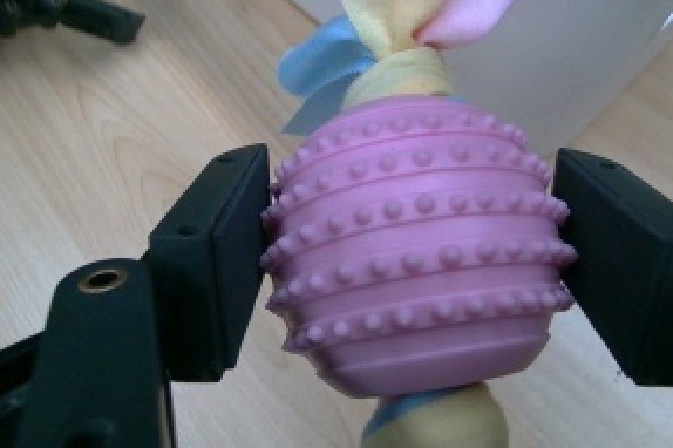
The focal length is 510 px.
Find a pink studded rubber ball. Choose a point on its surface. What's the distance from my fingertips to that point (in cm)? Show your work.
Where the fingertips would meet: at (410, 196), depth: about 11.2 cm
Pink studded rubber ball: at (416, 256), depth: about 6.9 cm
Ahead = object depth - fingertip depth = 6.9 - 11.2 = -4.3 cm
Right of the fingertips: about -0.3 cm
Down from the fingertips: about 0.6 cm
Distance = sqrt(ahead^2 + right^2 + down^2) = sqrt((-4.3)^2 + (-0.3)^2 + 0.6^2) = 4.4 cm
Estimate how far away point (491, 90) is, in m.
0.212
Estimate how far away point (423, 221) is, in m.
0.073
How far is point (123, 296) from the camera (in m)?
0.063
